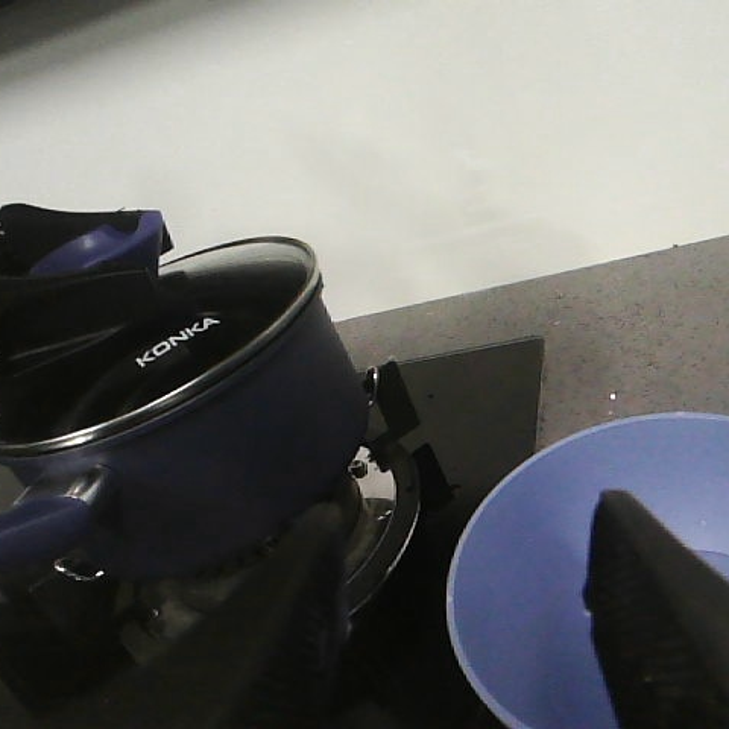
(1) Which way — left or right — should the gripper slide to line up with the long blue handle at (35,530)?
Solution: Left.
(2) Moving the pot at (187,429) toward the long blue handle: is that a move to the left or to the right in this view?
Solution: Left.
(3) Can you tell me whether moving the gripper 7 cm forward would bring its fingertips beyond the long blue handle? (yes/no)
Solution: No.
